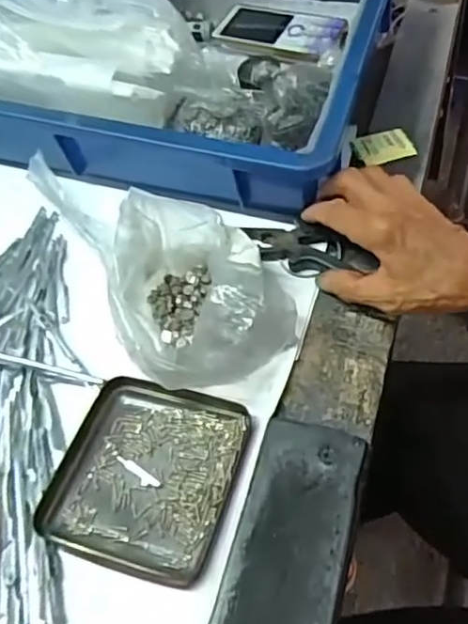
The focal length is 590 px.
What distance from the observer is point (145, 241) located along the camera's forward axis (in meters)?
0.37

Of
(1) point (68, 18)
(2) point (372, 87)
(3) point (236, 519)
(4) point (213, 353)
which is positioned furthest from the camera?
(2) point (372, 87)

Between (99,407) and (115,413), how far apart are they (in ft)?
0.04

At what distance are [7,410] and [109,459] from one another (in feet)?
0.24

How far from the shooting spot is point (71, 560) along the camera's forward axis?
322 mm

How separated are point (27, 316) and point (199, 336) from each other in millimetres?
131

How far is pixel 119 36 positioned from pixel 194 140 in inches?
5.63

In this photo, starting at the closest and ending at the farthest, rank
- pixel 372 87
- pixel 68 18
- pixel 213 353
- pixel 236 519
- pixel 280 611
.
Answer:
pixel 280 611 → pixel 236 519 → pixel 213 353 → pixel 68 18 → pixel 372 87

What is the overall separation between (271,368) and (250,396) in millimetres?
21

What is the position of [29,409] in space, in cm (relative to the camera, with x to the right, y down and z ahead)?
(-12.3, 5.7, 37.4)

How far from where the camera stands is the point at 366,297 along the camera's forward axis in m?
0.36

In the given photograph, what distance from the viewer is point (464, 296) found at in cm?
33.4

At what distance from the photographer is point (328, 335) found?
377 millimetres

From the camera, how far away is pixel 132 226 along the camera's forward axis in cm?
37.8

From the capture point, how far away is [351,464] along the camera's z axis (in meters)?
0.32

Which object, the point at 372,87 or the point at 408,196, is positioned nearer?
the point at 408,196

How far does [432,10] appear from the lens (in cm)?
57.7

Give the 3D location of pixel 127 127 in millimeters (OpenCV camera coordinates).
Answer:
(-75, -134, 418)

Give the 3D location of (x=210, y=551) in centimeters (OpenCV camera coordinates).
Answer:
(-1.0, 11.9, 31.0)

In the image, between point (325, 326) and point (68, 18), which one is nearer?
point (325, 326)

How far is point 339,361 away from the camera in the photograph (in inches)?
14.43

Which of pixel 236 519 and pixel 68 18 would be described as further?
pixel 68 18

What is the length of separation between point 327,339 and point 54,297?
19.6 cm
